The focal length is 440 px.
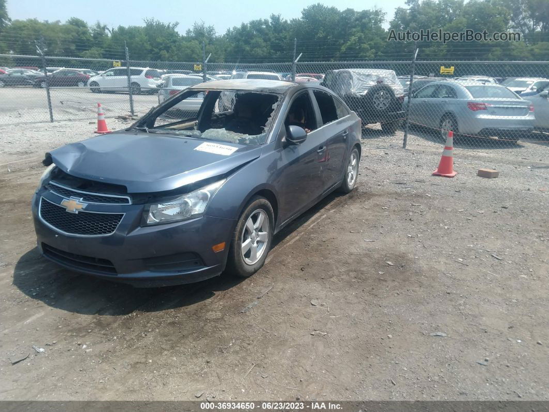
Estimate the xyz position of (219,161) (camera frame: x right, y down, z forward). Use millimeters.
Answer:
(-459, -366, 3650)

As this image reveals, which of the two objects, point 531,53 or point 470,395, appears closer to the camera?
point 470,395

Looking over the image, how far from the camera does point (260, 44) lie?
49.0m

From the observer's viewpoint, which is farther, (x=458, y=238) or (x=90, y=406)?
(x=458, y=238)

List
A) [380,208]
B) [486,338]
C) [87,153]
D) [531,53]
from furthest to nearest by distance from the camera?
1. [531,53]
2. [380,208]
3. [87,153]
4. [486,338]

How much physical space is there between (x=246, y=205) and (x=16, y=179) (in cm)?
512

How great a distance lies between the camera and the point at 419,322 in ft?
11.0

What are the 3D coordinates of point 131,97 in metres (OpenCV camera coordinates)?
(-4.94, -3.75, 15.20)

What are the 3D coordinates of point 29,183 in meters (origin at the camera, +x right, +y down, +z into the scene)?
(-3.76, -0.34, 6.75)

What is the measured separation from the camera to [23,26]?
57.4m

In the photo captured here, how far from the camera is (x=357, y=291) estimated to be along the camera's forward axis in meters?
3.80

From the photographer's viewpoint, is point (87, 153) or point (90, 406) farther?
point (87, 153)

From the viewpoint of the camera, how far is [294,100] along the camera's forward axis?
491cm

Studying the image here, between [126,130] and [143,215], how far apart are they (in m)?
1.92

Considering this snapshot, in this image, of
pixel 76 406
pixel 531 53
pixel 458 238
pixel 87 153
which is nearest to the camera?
pixel 76 406

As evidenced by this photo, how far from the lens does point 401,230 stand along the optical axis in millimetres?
5223

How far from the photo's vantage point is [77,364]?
2.82 metres

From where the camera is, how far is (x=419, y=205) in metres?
6.17

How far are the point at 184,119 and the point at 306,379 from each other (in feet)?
11.5

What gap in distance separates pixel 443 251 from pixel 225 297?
243 cm

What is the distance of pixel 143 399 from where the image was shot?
2541 millimetres

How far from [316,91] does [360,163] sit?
12.0 feet

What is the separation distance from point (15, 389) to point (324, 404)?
5.97 ft
